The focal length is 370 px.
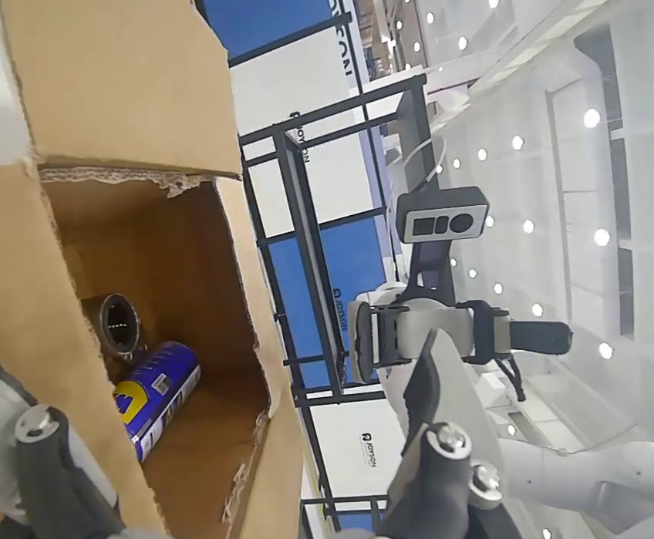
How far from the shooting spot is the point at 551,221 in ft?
17.533

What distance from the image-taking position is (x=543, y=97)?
5.096m

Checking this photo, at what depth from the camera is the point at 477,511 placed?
0.257 ft

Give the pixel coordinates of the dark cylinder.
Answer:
(122,320)

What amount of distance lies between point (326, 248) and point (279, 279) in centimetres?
48.1

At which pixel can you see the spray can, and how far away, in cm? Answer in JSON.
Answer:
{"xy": [159, 398], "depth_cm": 29.5}

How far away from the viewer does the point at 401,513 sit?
67 mm

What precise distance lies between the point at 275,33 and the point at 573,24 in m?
3.263

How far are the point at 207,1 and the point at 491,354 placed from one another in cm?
355.6

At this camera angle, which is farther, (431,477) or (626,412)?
(626,412)

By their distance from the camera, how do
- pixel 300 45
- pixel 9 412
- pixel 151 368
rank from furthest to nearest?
pixel 300 45
pixel 151 368
pixel 9 412

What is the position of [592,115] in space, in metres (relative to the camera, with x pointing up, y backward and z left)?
(1.662, -4.678, -2.865)

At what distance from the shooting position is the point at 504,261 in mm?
6107

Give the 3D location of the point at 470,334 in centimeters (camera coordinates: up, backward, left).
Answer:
(-5.1, -30.8, -11.0)

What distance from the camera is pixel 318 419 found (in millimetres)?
3193

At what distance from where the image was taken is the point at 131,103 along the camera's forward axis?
16.9cm

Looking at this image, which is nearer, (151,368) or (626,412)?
(151,368)

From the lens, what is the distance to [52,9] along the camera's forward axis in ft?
0.397

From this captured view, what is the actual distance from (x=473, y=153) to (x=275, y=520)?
21.591 ft
